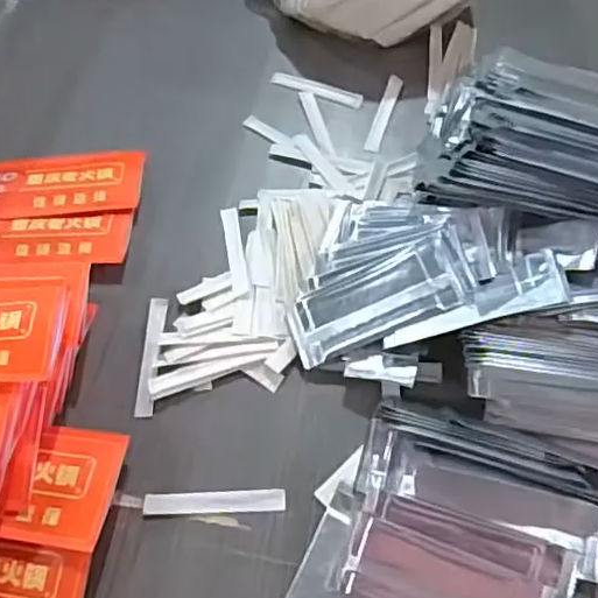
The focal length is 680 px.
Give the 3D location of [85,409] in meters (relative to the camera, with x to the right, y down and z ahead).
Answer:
(-0.153, 0.078, 0.488)

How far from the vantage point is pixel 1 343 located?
0.434 metres

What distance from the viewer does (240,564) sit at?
0.440 meters

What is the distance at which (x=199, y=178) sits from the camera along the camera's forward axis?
0.576m

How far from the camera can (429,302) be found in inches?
18.37

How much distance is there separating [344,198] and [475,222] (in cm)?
11.7

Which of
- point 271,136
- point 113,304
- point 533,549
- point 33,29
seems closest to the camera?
point 533,549

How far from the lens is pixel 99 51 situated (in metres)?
0.659

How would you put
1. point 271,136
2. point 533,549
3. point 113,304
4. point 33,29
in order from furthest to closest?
point 33,29
point 271,136
point 113,304
point 533,549

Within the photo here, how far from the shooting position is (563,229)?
0.474 metres

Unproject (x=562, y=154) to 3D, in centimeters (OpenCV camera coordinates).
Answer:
(18.3, -10.2, 47.1)

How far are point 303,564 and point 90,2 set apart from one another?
0.593 m

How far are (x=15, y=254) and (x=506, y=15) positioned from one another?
525mm

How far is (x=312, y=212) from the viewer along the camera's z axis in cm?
54.2

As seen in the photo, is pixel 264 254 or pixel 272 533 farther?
pixel 264 254

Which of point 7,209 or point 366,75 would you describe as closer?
point 7,209

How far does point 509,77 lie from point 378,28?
0.412ft

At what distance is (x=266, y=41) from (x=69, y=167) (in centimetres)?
23.1

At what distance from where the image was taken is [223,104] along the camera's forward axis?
616 millimetres

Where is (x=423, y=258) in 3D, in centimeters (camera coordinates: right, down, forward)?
(8.6, -3.0, 47.4)

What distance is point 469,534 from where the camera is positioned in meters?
0.415

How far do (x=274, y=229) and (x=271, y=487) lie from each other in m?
0.196

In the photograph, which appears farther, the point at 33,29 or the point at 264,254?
the point at 33,29
